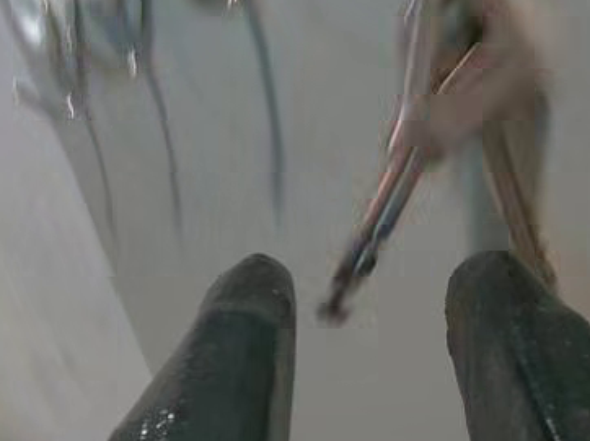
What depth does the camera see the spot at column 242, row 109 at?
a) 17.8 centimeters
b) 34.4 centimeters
a

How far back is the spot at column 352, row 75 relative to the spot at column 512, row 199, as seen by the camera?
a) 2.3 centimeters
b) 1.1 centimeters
a

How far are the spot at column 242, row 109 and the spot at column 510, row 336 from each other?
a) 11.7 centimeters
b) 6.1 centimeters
a

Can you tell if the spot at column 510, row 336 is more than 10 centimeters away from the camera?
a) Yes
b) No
b

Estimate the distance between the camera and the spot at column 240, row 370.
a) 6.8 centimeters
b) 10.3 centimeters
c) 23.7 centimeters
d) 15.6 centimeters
a

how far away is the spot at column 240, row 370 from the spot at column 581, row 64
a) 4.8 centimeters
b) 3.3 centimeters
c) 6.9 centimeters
c

